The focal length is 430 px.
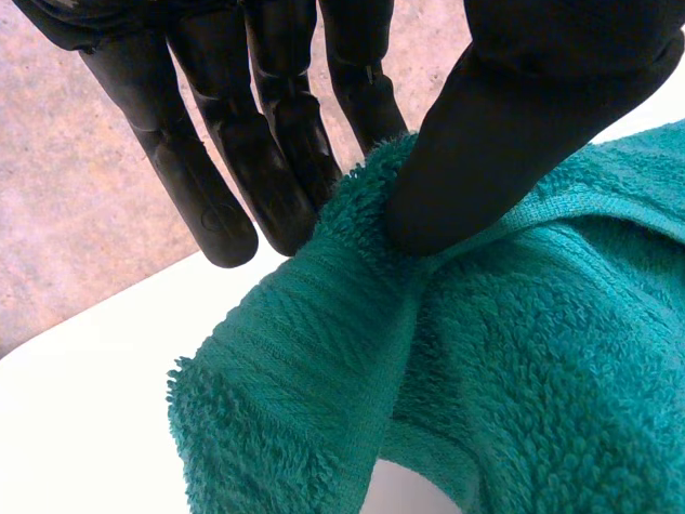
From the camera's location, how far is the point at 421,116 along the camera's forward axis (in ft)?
2.324

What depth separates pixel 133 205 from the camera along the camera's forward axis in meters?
0.591

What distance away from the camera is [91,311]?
58.5 centimetres

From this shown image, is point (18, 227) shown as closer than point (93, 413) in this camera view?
No

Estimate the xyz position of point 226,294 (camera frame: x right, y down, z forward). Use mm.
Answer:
(-137, 45, 503)

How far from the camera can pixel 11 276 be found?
56.2cm

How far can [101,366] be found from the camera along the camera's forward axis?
0.446 m

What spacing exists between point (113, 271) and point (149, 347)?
0.216 m

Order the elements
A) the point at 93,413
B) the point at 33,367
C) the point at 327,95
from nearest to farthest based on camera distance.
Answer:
the point at 93,413, the point at 33,367, the point at 327,95

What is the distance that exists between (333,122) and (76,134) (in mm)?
353

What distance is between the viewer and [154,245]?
616mm

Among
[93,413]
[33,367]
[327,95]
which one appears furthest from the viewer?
[327,95]

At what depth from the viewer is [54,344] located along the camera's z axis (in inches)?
21.05

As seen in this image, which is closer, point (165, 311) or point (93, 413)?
point (93, 413)

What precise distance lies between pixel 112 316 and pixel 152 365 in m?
0.174

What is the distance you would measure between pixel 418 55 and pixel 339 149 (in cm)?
19.7

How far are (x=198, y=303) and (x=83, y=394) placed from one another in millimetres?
147

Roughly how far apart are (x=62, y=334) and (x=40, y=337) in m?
0.050

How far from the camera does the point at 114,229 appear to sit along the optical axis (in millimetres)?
591

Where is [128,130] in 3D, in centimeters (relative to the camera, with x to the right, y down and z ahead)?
(-28.5, -16.9, 56.3)

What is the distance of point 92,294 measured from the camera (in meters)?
0.605

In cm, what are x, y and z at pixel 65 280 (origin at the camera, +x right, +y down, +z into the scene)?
(-38.6, 3.3, 58.7)
